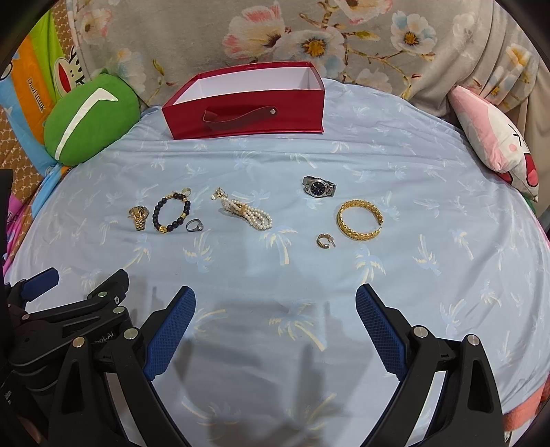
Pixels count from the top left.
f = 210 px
Operator: How far from the camera would you say the red box @ [244, 103] is (meters)? Just the number.
Robot: 0.336
Operator: Compute the depth of the spot at pixel [382, 312] in camera coordinates. Measure in meters. Just the number.
Robot: 0.083
Operator: Could you estimate how far the spot at pixel [403, 277] is from the camera (meters)? Just the number.
Robot: 0.194
Operator: Give the depth of the spot at pixel [100, 233] relative to the camera. Measure in meters. Just the number.
Robot: 0.245
Operator: how far is the spot at pixel [403, 277] from the red box @ [244, 103] in real life
Measure in meters. Just the number.
Robot: 0.371
